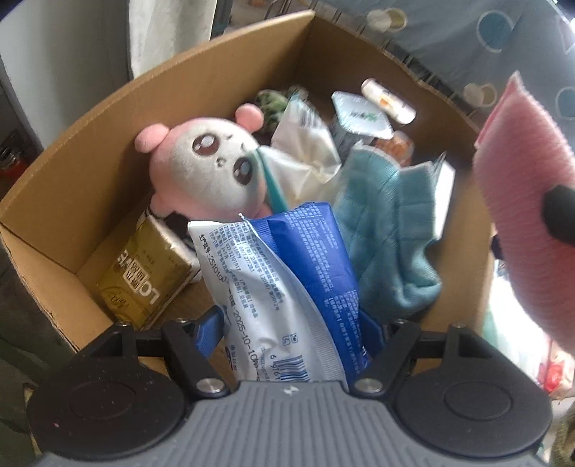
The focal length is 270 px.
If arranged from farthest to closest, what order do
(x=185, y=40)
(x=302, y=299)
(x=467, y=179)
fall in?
1. (x=185, y=40)
2. (x=467, y=179)
3. (x=302, y=299)

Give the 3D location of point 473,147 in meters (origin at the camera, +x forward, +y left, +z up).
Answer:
(0.264, -0.230, 0.121)

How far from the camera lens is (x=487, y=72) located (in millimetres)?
799

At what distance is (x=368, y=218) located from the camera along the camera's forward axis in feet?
0.72

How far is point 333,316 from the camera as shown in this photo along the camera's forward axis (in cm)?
12.0

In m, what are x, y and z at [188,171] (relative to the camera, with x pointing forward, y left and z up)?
(0.169, 0.069, 0.049)

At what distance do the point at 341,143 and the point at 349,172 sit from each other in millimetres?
37

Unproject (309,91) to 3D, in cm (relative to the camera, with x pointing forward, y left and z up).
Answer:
(33.6, -2.8, 21.7)

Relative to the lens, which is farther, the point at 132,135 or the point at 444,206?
the point at 444,206

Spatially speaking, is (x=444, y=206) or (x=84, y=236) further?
(x=444, y=206)

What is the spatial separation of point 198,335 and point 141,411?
5.3 centimetres

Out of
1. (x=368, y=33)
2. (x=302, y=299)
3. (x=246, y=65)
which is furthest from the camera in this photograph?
(x=368, y=33)

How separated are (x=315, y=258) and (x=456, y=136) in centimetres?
28.2

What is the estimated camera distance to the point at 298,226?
0.13 m

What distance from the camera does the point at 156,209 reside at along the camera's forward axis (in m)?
0.18

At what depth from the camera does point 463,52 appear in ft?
2.62

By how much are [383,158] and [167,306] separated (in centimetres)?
21.6

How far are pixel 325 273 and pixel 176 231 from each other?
5.04 inches

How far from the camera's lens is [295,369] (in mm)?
111

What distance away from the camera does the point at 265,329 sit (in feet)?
0.37

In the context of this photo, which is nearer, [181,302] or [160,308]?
[160,308]

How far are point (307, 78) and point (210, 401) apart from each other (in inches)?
15.02

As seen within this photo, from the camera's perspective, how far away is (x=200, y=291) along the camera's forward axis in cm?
20.1
